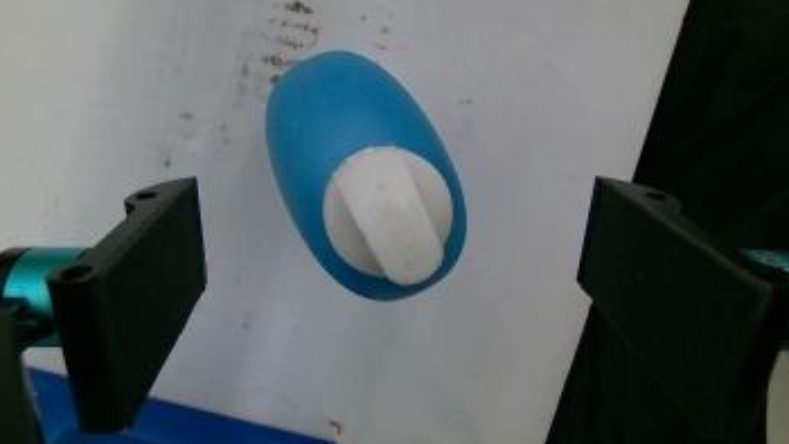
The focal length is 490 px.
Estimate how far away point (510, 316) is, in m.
0.33
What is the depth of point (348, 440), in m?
0.33
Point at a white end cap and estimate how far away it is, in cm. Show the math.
Pixel: (386, 203)
Edge pixels: (324, 198), (449, 229)
Size in the image = √((449 - 324)² + (229 - 198)²) = 129 px
True size ≈ 3.3 cm
Distance = focal length × true size / size in the image = 490 × 3.3 / 129 = 12.5 cm
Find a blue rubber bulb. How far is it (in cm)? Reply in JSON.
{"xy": [368, 181], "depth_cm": 11.8}
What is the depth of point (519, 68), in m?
0.31
